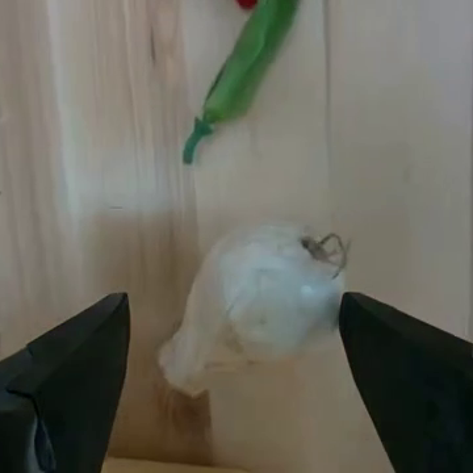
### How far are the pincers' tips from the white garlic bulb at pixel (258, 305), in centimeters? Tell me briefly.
The distance separating the white garlic bulb at pixel (258, 305) from the fingertips is 0.7 centimeters.

